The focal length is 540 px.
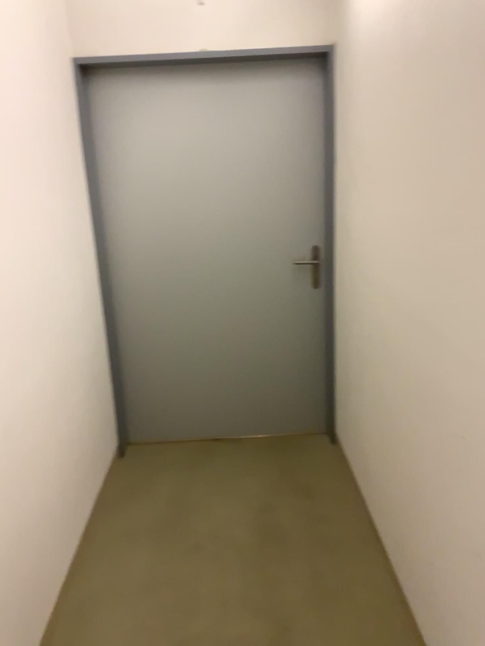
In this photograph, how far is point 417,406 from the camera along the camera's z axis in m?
1.65

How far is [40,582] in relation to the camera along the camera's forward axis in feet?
5.83

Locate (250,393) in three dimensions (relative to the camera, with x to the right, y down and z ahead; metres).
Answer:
(0.05, 0.44, 3.06)

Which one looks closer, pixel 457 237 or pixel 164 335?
pixel 457 237

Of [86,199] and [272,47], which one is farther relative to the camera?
[86,199]

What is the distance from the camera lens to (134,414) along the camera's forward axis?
3.06 m

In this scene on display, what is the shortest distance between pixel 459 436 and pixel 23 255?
140 centimetres

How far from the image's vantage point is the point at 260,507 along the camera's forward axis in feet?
8.09

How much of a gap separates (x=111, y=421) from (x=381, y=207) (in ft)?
5.80

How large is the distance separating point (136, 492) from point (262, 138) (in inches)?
72.4

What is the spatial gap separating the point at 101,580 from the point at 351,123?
2.10 meters

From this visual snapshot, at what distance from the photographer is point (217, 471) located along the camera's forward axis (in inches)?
109

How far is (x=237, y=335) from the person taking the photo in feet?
9.75

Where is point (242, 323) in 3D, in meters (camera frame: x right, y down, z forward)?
(0.01, 0.04, 2.95)

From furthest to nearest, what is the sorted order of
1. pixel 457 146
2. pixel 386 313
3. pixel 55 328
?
1. pixel 55 328
2. pixel 386 313
3. pixel 457 146

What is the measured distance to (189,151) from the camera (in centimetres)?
271

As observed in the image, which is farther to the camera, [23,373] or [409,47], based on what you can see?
[23,373]

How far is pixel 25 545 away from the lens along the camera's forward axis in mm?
1634

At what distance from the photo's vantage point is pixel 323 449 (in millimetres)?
2949

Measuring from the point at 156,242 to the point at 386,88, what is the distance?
4.72 feet

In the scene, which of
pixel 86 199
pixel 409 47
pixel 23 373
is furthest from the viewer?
pixel 86 199

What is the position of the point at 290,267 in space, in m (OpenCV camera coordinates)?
(0.26, -0.26, 2.88)

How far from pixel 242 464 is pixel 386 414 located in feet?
3.60
